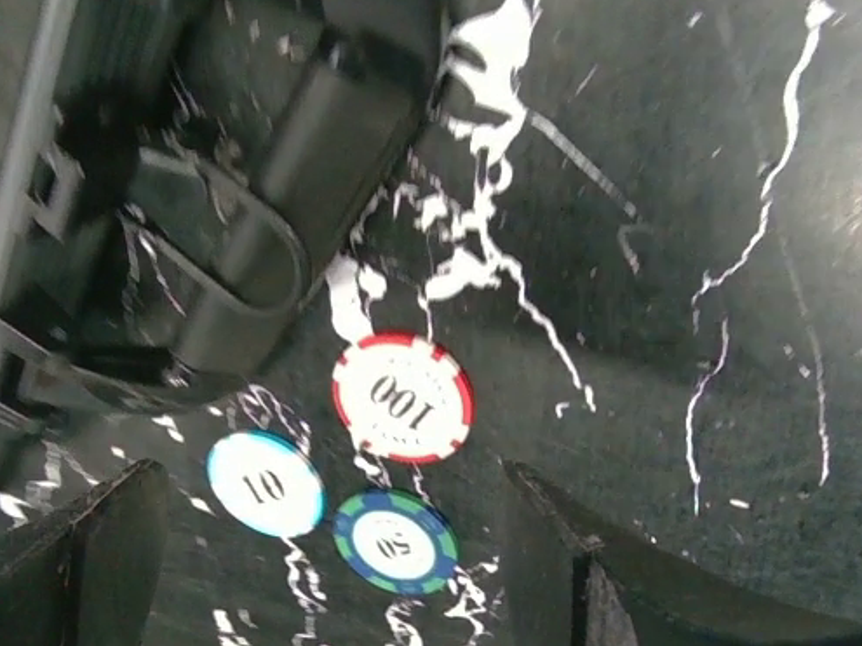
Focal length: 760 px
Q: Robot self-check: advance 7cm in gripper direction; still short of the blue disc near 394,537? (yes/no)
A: No.
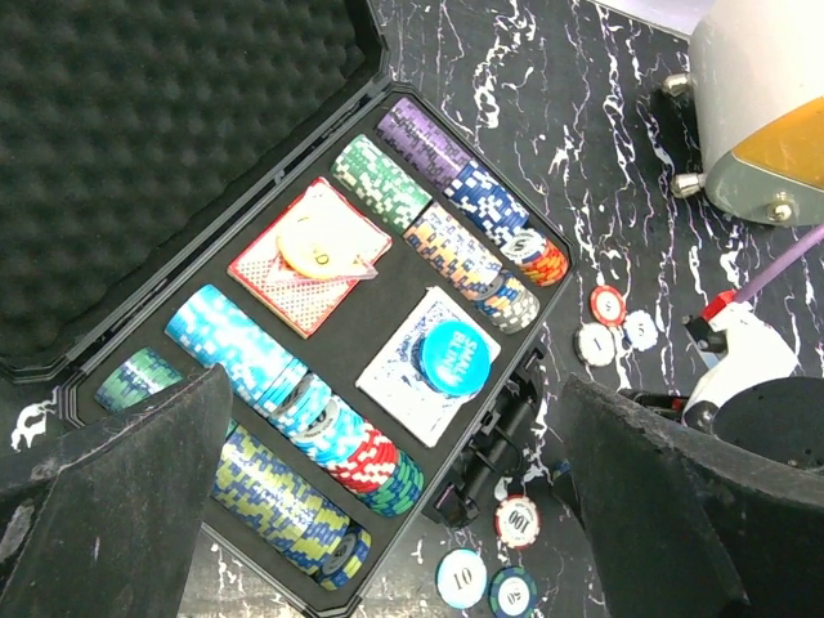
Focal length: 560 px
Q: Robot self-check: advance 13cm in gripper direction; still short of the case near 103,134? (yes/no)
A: Yes.
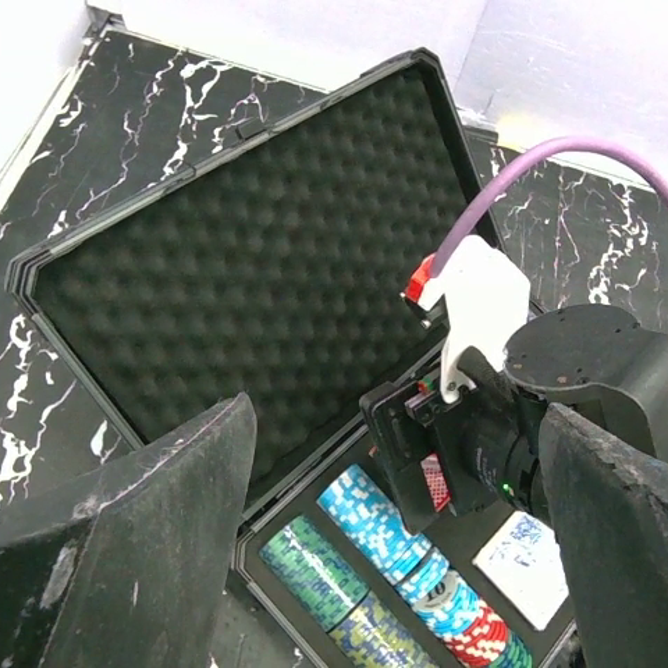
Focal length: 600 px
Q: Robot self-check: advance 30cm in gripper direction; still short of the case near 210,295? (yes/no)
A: No.
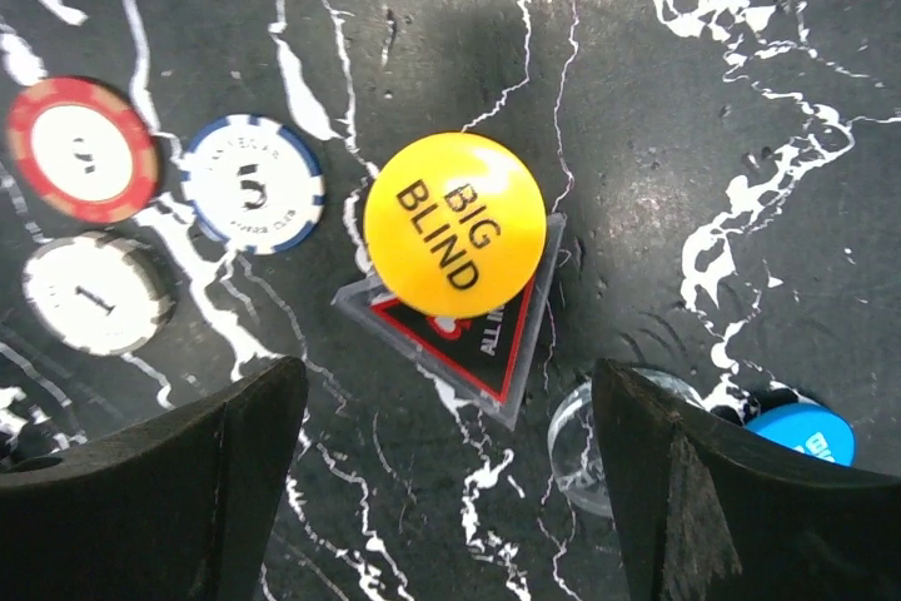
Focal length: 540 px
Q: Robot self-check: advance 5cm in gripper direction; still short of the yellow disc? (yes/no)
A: No.
